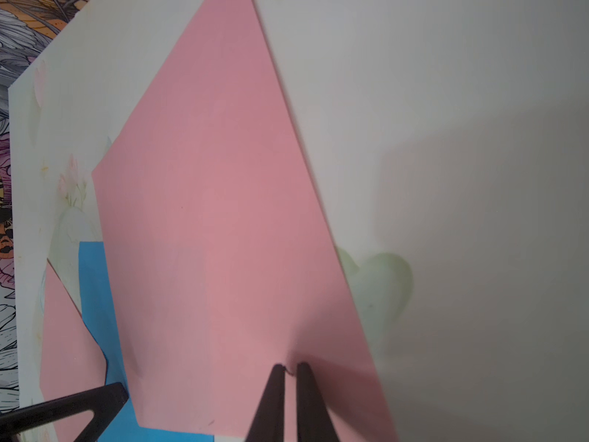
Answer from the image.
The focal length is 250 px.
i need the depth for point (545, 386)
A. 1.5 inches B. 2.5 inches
B
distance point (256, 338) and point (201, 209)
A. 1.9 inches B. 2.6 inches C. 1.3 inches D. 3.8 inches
B
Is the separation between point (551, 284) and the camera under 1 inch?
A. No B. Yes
A
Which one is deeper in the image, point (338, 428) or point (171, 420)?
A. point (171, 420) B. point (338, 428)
A
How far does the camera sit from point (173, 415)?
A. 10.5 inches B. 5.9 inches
B
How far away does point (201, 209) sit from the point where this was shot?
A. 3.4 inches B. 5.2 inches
B
